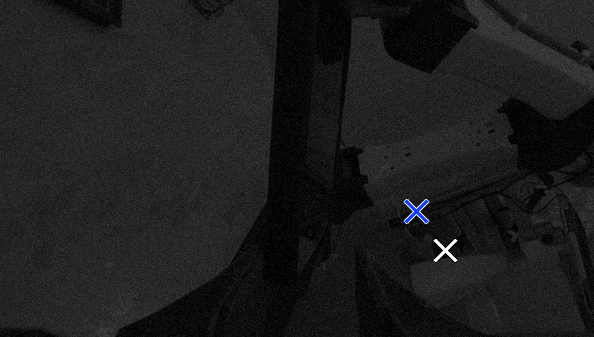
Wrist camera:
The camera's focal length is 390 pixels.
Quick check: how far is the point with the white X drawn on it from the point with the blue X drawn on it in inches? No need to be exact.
6 inches

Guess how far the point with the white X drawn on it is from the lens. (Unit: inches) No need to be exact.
36 inches

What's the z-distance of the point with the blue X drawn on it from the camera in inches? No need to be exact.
34 inches

